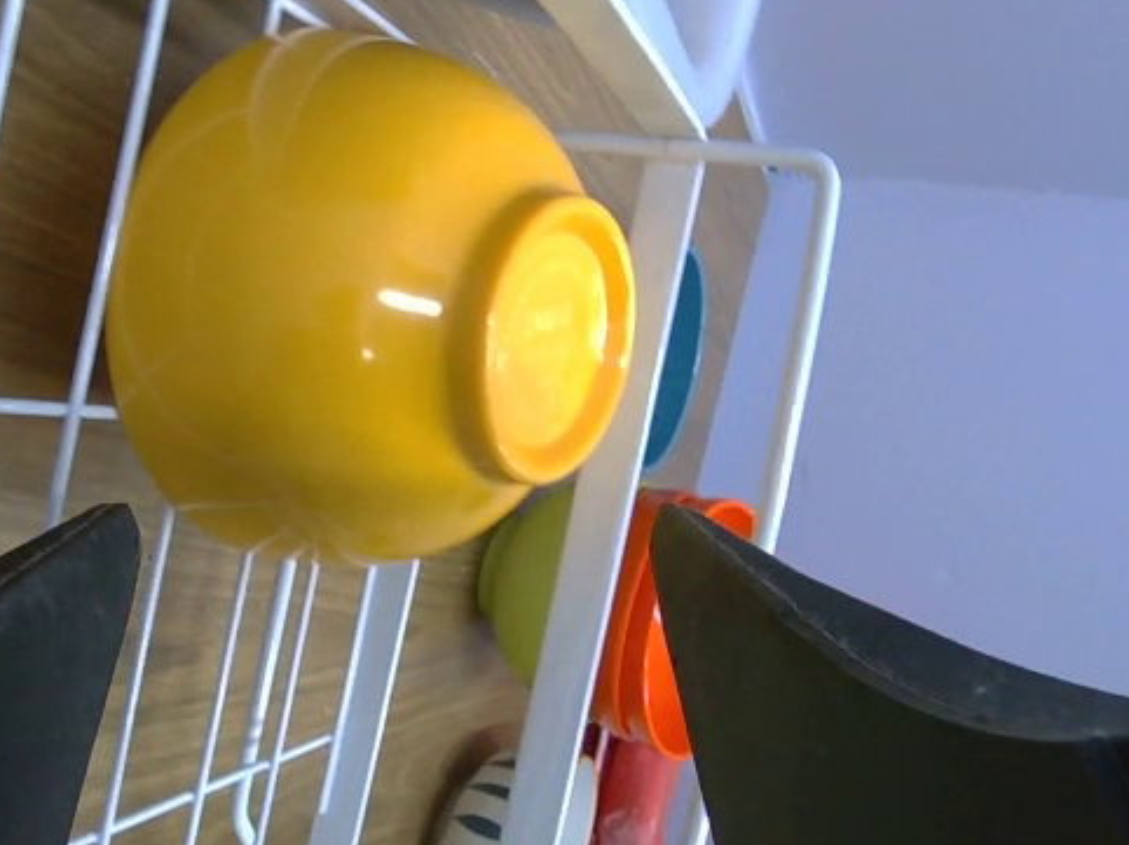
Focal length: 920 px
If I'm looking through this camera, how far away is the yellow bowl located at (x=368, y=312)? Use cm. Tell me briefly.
It's about 14.4 centimetres away.
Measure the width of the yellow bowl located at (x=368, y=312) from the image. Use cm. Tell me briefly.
Just about 9.8 centimetres.
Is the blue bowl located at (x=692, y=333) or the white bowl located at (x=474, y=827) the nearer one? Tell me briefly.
The white bowl is closer to the camera.
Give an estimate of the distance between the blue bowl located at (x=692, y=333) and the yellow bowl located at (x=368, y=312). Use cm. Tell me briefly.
My estimate is 38.4 centimetres.
